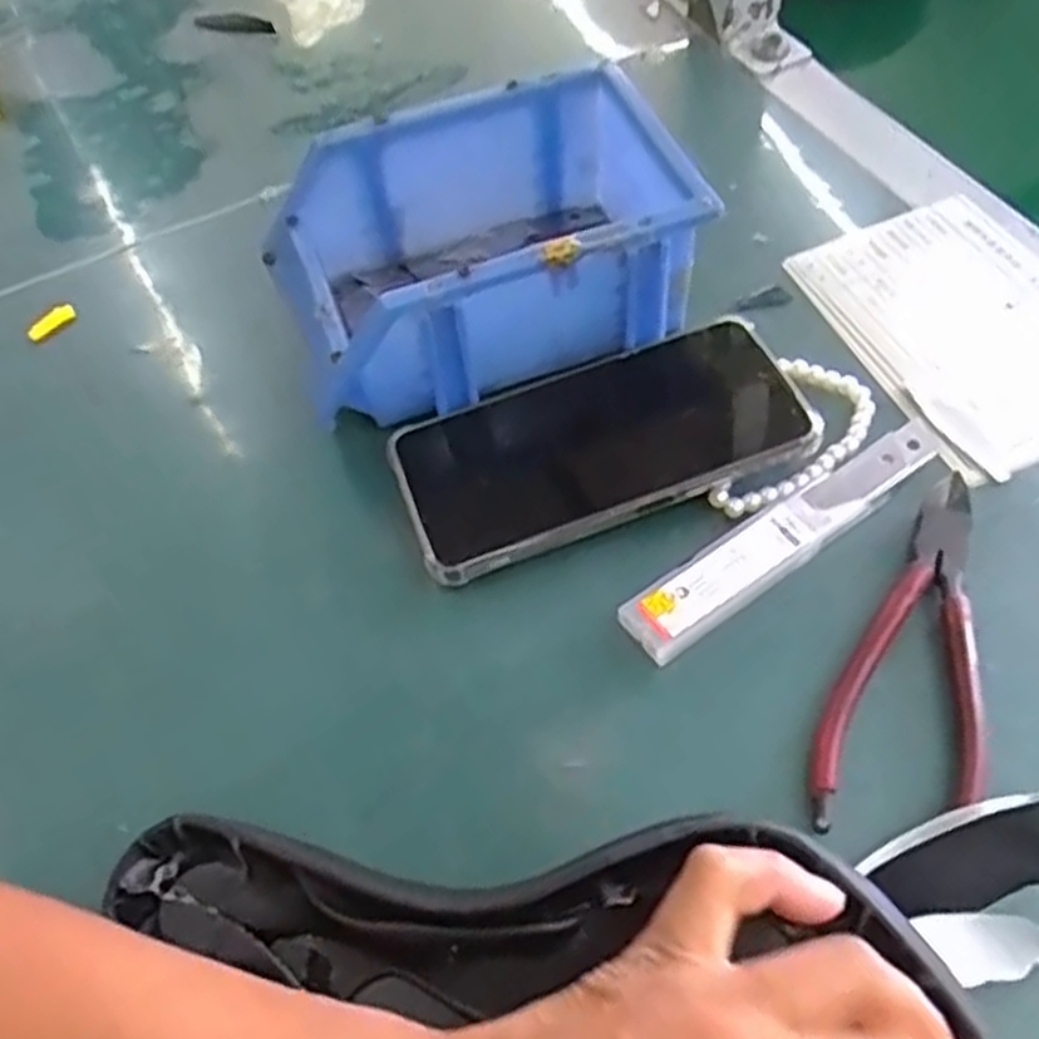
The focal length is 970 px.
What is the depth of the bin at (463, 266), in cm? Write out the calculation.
Edge pixels: (293, 312), (700, 171)
Real size parallel to the image plane ~ 19.1 cm
Size in pixels = sqrt((700 - 293)**2 + (312 - 171)**2) = 431 px
Distance from the camera = focal length * real size / size in pixels = 970 * 19.1 / 431 = 43.0 cm
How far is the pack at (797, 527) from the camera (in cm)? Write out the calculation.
Edge pixels: (635, 641), (927, 430)
Real size parallel to the image plane ~ 14.0 cm
Size in pixels = sqrt((927 - 635)**2 + (641 - 430)**2) = 360 px
Distance from the camera = focal length * real size / size in pixels = 970 * 14.0 / 360 = 37.7 cm
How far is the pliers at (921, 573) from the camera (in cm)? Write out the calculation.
Edge pixels: (941, 480), (960, 806)
Real size parallel to the image plane ~ 11.8 cm
Size in pixels = sqrt((960 - 941)**2 + (806 - 480)**2) = 327 px
Distance from the camera = focal length * real size / size in pixels = 970 * 11.8 / 327 = 35.0 cm
